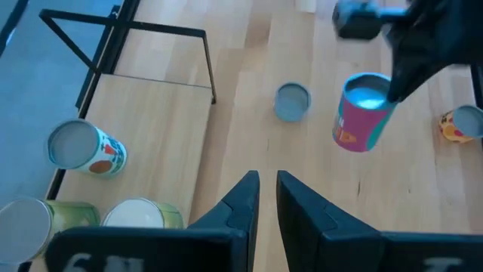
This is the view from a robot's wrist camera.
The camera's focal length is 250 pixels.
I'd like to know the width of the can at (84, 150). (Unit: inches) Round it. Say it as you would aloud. two inches
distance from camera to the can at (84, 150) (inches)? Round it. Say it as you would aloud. twelve inches
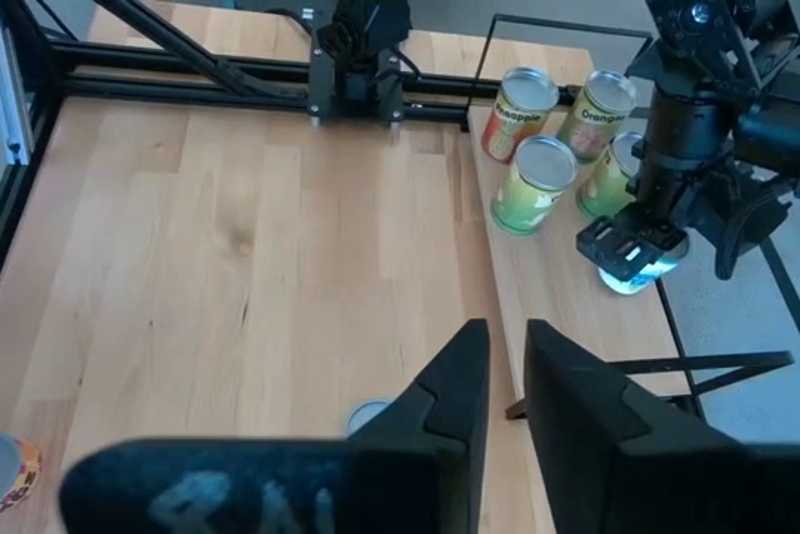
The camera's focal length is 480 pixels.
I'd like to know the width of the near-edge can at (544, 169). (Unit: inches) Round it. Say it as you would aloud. two inches
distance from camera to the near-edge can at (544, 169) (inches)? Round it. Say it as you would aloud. twenty inches
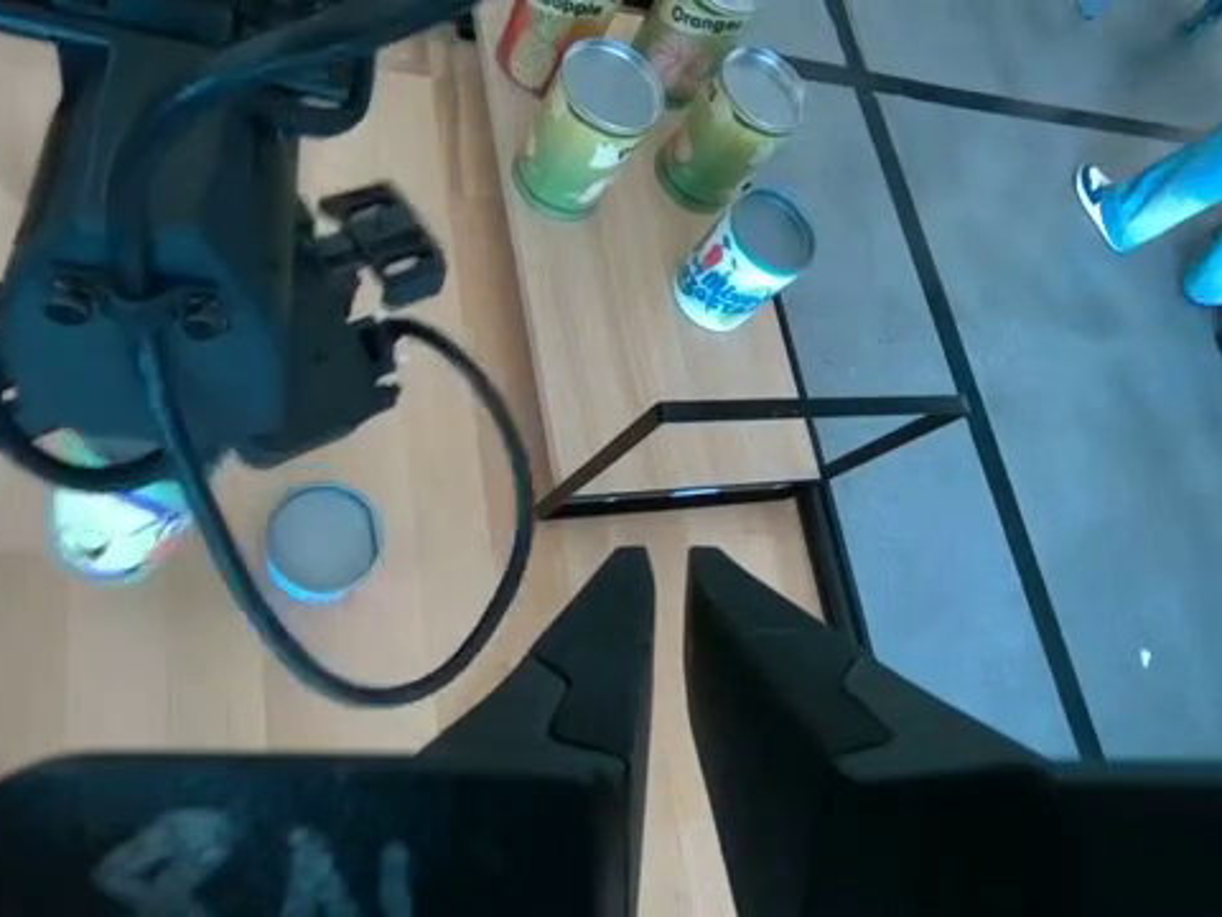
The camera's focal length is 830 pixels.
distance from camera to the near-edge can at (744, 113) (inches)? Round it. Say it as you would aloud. twenty-one inches
